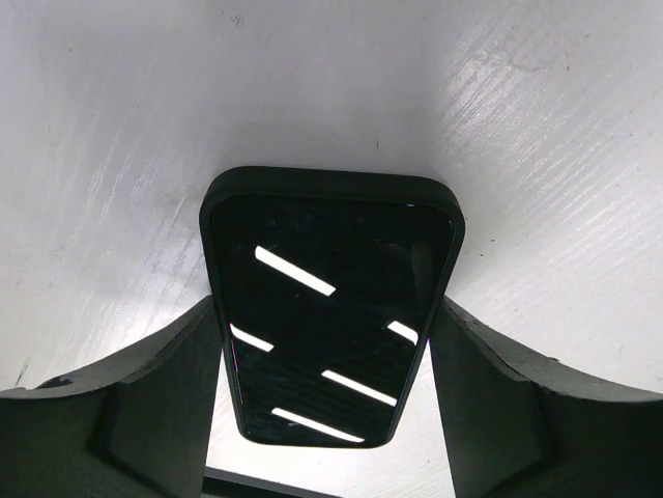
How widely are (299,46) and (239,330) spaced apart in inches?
3.57

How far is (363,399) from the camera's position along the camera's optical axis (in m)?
0.168

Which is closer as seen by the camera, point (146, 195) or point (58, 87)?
point (58, 87)

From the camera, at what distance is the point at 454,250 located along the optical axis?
0.118m

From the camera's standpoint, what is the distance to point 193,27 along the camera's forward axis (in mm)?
89

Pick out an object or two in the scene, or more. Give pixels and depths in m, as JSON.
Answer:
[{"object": "black phone", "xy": [332, 249], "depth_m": 0.118}]

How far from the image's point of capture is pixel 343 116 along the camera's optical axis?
10.3 centimetres

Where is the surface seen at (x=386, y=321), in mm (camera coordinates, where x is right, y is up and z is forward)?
(18, -22, 137)

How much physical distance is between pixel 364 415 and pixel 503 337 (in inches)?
3.79

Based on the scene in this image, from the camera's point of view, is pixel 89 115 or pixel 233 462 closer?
pixel 89 115

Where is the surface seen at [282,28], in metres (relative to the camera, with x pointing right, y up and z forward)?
(-0.011, 0.050, 0.089)

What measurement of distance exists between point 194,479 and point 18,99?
0.348 feet

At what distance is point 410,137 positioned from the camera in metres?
0.107

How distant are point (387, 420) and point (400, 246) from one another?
0.098 meters

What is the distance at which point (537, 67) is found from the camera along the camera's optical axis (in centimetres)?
9.5

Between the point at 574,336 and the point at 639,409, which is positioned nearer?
the point at 639,409

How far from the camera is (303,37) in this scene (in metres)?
0.090

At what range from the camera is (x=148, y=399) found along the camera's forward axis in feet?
0.263
